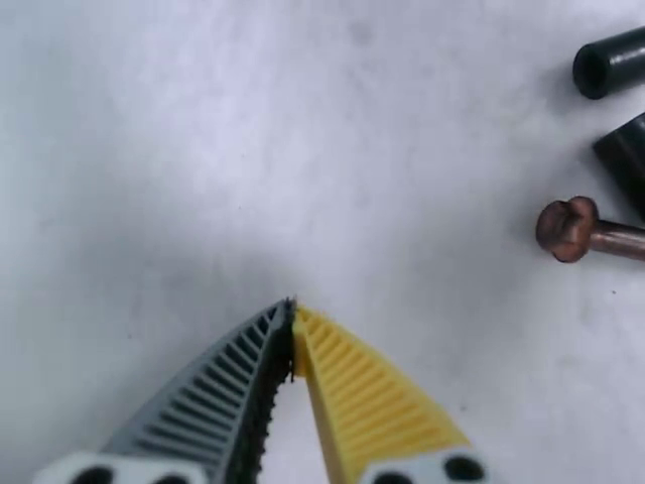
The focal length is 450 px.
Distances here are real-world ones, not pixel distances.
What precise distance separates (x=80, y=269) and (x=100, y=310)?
0.015 metres

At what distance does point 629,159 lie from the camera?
0.140 metres

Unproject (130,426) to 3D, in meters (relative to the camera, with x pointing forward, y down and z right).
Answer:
(0.084, 0.034, -0.036)

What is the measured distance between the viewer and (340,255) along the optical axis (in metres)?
0.146

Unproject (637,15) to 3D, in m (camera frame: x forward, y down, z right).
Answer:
(0.158, -0.079, 0.110)

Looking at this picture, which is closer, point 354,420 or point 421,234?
point 354,420

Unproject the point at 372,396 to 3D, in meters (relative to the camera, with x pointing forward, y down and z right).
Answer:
(0.095, 0.032, 0.010)

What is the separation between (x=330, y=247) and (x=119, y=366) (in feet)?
0.245

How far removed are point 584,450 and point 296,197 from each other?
0.118 meters

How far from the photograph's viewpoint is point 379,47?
6.16 inches

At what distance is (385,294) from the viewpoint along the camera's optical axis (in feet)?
0.474

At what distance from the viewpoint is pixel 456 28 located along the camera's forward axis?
157 mm

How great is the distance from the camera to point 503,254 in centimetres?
14.6

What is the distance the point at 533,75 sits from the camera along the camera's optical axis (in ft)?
0.508

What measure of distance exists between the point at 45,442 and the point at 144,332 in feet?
0.140

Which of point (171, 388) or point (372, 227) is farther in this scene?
point (372, 227)

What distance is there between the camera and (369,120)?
0.153 m

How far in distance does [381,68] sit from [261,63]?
1.61 inches

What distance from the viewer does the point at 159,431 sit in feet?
0.274

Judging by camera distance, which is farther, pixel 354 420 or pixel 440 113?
pixel 440 113

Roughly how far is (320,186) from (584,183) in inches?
3.39
